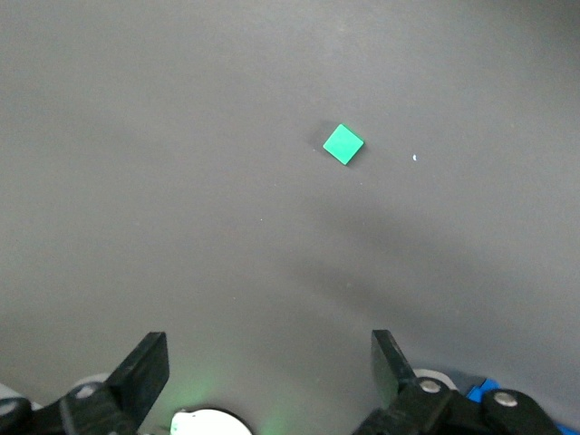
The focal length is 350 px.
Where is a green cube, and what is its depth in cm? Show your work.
Pixel: (343, 144)
Endpoints: (333, 156), (353, 132)
Apparent size = sqrt((353 - 333)^2 + (156 - 132)^2) = 31 px
Real size: about 3.8 cm
Depth = focal length * real size / apparent size = 350 * 3.8 / 31 = 42.9 cm
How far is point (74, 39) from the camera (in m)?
0.487
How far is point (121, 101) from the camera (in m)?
0.500
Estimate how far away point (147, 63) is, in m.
0.477
